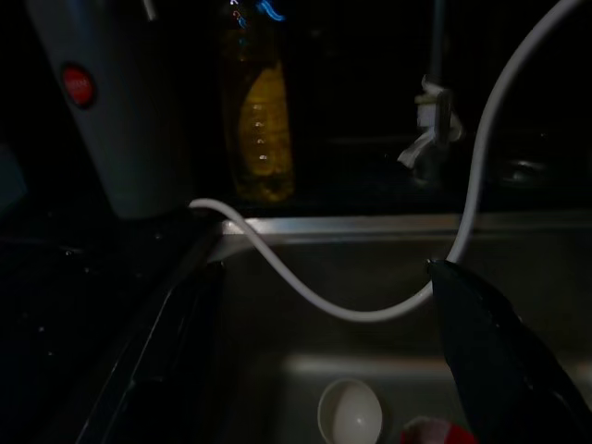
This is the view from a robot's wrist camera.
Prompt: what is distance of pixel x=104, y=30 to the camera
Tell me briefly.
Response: Pixel x=104, y=30 sits 35.6 centimeters from the camera.

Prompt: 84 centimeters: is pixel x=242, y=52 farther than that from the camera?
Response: No.

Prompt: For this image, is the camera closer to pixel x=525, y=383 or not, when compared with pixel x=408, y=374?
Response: Yes.

